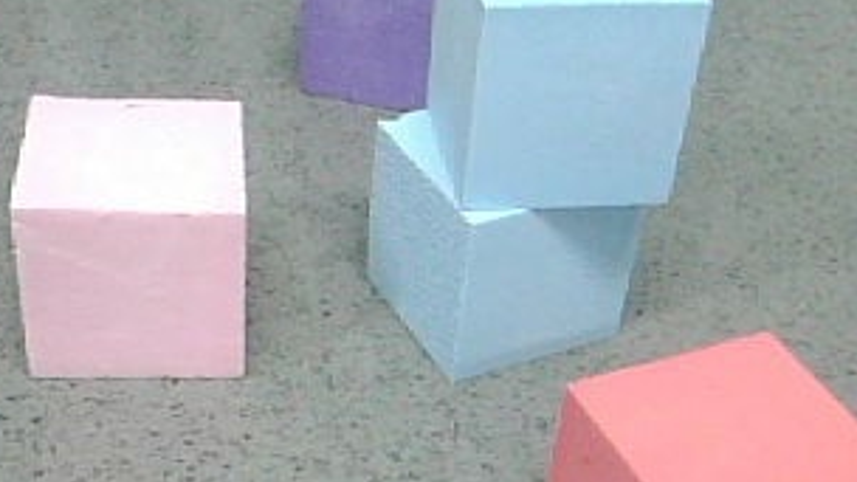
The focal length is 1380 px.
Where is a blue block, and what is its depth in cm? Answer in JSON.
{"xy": [568, 7], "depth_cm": 34.8}
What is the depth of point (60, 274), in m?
0.383
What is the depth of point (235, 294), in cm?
39.2
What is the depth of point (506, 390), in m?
0.419
